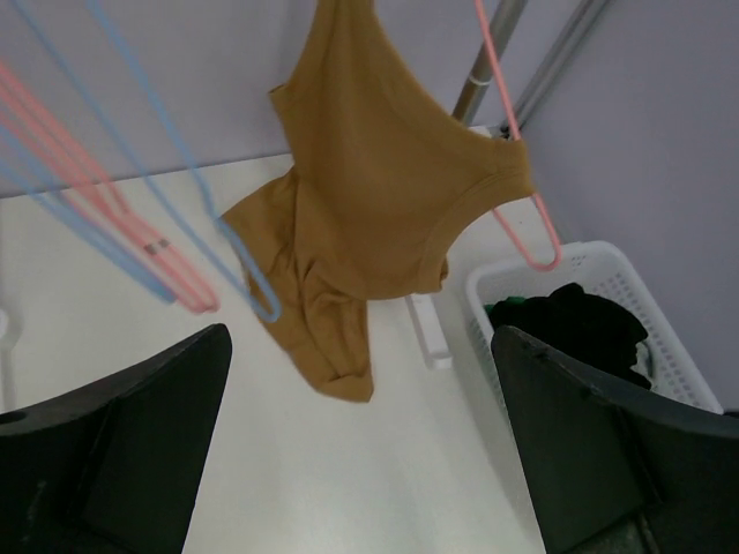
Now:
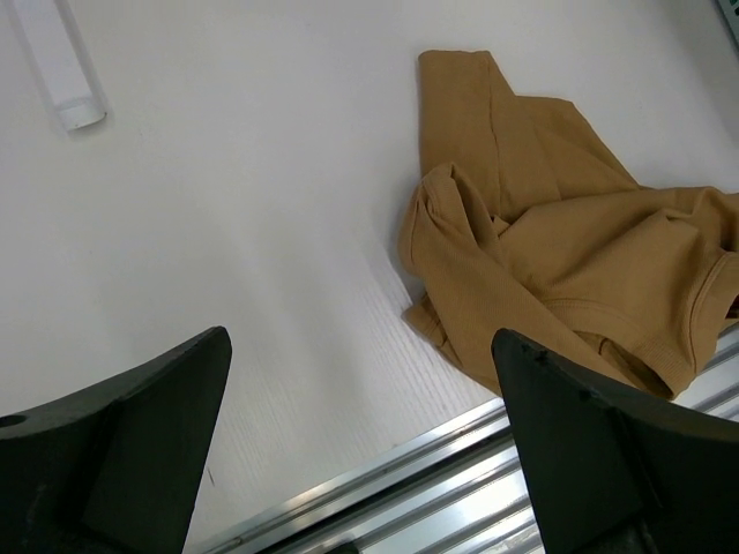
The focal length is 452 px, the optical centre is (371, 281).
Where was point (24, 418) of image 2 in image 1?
on the gripper
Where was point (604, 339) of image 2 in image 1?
out of view
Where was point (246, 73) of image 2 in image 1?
hidden
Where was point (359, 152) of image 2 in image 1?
[222, 523]
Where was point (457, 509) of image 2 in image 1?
out of view
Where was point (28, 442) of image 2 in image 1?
on the gripper
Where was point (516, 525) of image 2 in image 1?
out of view
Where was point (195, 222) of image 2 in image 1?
out of view
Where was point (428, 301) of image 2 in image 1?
out of view
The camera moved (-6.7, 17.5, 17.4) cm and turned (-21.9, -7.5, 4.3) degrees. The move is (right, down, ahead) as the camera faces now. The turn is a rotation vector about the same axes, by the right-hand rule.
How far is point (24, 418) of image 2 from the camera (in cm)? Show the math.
In image 1: it moves with the camera, so can't triangulate
Depth ≈ 7.6 cm
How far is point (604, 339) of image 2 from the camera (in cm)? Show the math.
In image 1: out of view, so can't triangulate
Depth ≈ 34.4 cm
